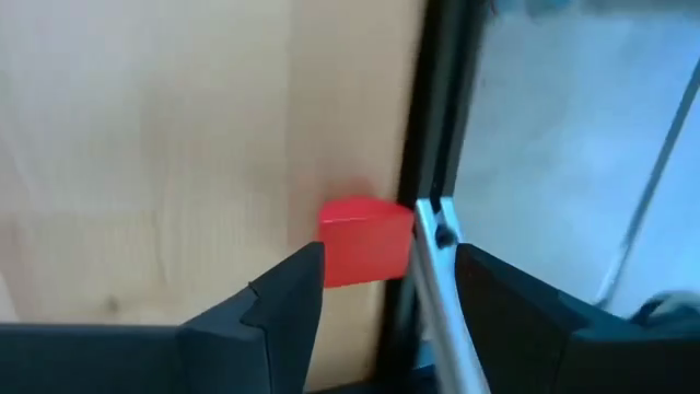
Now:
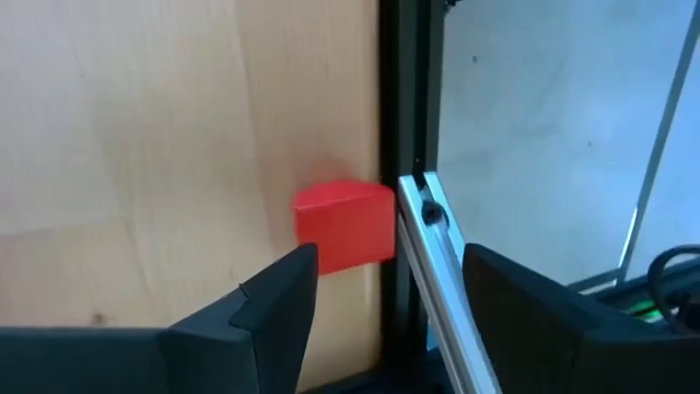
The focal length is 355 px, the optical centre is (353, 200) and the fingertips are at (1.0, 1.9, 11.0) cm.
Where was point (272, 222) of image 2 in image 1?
[291, 230]
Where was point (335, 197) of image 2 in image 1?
[356, 214]
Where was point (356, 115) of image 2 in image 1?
[384, 134]
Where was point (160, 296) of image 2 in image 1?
[175, 291]
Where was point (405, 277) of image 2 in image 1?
[408, 297]
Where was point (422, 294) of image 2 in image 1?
[424, 310]
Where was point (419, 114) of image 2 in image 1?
[443, 141]
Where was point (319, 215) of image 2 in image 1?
[339, 229]
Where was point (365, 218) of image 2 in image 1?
[382, 236]
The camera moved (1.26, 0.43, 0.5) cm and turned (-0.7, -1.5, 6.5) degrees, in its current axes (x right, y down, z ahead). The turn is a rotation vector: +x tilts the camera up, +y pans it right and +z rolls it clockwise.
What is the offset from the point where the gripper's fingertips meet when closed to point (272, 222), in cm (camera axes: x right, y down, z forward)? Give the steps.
Same point in image 1: (291, 230)
Lens distortion: small
Without the rotation = (291, 230) rotated by (0.7, 1.5, -6.5) degrees = (304, 232)
Shift in x = 304 - 272 = 32 px
Pixels from centre = 304 - 353 = -49 px
Depth = (focal length * move right - pixels from centre * move ahead) / shift = (355 * 1.26 - (-49) * 0.5) / 32 = (447.3 - (-24.5)) / 32 = 471.8 / 32 = 14.7 cm
Right of the camera = (x - centre x) * depth / focal length = (272 - 353) * 14.7 / 355 = -3.4 cm
Down from the camera = (y - centre y) * depth / focal length = (222 - 200) * 14.7 / 355 = 0.9 cm
From the fingertips = (right, down, depth) - fingertips = (-3.4, 0.9, 14.7) - (1.0, 1.9, 11.0) = (-4.4, -1.0, 3.7) cm
If I closed now, would that point be between the fingertips? no
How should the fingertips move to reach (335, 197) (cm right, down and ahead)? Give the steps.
Same point in image 1: (356, 214)
Lens distortion: small
Without the rotation = (356, 214) rotated by (0.7, 1.5, -6.5) degrees = (367, 209)
Shift in x = 367 - 335 = 32 px
Pixels from centre = 367 - 353 = 14 px
Depth = (focal length * move right - pixels from centre * move ahead) / shift = (355 * 1.26 - 14 * 0.5) / 32 = (447.3 - 7) / 32 = 440.3 / 32 = 13.8 cm
Right of the camera = (x - centre x) * depth / focal length = (335 - 353) * 13.8 / 355 = -0.7 cm
Down from the camera = (y - centre y) * depth / focal length = (197 - 200) * 13.8 / 355 = -0.1 cm
From the fingertips = (right, down, depth) - fingertips = (-0.7, -0.1, 13.8) - (1.0, 1.9, 11.0) = (-1.7, -2.0, 2.8) cm
If I closed now, would that point be between the fingertips? no
